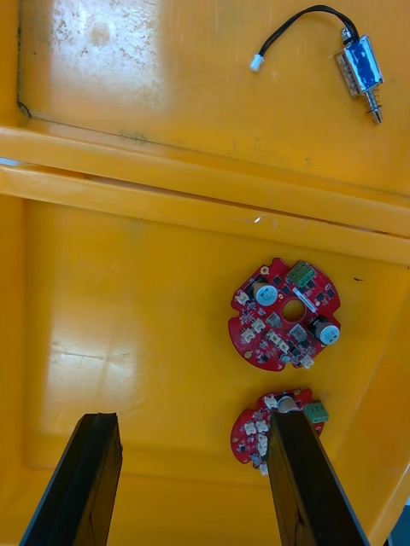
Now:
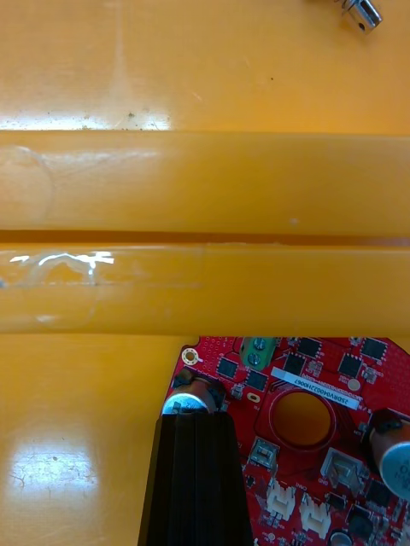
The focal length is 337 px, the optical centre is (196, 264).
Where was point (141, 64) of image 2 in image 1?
[268, 115]
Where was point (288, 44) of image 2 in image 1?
[338, 120]
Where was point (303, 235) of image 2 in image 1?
[334, 222]
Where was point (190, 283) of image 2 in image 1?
[300, 230]
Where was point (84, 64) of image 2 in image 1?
[241, 109]
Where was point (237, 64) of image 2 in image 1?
[313, 124]
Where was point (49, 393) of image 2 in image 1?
[184, 266]
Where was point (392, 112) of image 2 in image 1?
[376, 161]
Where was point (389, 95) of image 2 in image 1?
[377, 153]
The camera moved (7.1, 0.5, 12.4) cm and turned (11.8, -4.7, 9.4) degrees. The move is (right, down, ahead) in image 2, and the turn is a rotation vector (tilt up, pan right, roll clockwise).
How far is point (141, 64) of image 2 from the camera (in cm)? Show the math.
Same point in image 1: (268, 115)
Lens distortion: small
With the camera's turn undone = (268, 115) rotated by (-11.8, 4.7, -9.4) degrees = (273, 179)
Disparity in x = 273 - 141 = 132 px
Pixels from centre = 273 - 196 = 77 px
Depth = (focal length * move right - pixels from centre * move ahead) / disparity = (337 * 7.1 - 77 * 12.4) / 132 = (2392.7 - 954.8) / 132 = 1437.9 / 132 = 10.9 cm
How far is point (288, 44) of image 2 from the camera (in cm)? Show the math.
Same point in image 1: (338, 120)
Lens distortion: small
With the camera's turn undone = (338, 120) rotated by (-11.8, 4.7, -9.4) degrees = (341, 171)
Disparity in y = 171 - 44 = 127 px
Pixels from centre = 171 - 264 = -93 px
Depth = (focal length * move down - pixels from centre * move ahead) / disparity = (337 * 0.5 - (-93) * 12.4) / 127 = (168.5 - (-1153.2)) / 127 = 1321.7 / 127 = 10.4 cm
